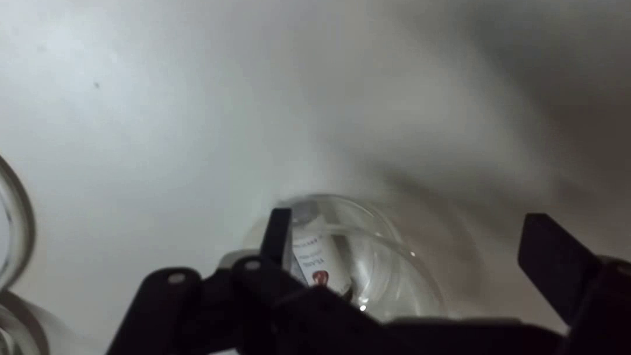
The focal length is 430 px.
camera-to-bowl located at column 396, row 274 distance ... 27.7 cm
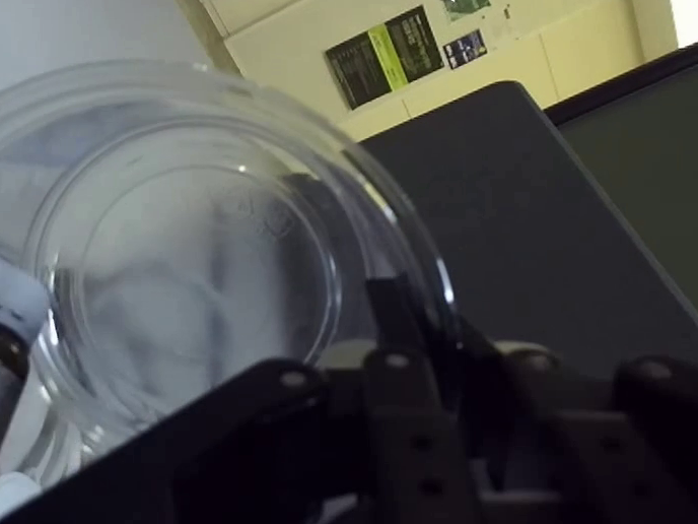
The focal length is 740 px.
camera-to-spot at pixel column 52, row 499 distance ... 8.9 cm
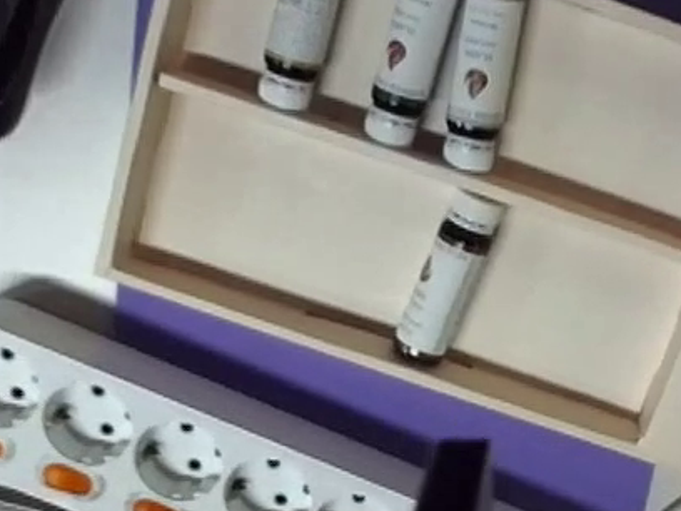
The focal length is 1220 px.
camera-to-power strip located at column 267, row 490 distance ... 59.7 cm
